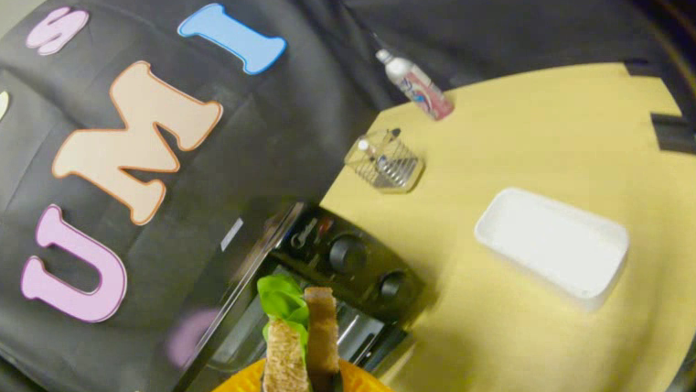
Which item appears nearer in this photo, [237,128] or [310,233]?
[310,233]

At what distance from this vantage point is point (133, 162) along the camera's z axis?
0.556m

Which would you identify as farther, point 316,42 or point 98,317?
point 316,42

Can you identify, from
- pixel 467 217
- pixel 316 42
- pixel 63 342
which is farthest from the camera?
pixel 316 42

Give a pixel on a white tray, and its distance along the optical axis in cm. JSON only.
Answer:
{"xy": [553, 245], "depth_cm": 22.1}

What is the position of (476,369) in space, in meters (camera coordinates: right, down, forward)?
(0.124, 0.167, 0.207)

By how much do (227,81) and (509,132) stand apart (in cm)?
64.2

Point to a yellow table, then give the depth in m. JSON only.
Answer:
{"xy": [534, 359], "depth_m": 0.177}

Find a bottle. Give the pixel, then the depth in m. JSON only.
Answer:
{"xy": [416, 86], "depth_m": 0.527}

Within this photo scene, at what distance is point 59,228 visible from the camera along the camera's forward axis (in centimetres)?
45.2

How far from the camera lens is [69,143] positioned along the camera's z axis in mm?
464

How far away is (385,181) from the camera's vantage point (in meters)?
0.510

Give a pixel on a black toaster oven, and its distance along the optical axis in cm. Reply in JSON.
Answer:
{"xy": [351, 268], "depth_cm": 23.9}

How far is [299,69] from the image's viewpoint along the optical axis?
2.521ft

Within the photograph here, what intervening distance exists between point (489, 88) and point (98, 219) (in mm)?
918

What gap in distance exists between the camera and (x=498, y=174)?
1.219ft

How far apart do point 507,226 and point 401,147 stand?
0.834 feet

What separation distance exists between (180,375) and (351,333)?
0.170 metres

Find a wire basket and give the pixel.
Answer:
(386, 161)

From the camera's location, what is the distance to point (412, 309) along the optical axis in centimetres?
31.5

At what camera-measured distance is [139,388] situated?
1.678 ft

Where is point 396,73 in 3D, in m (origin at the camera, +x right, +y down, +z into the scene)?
(0.098, -0.267, 0.523)
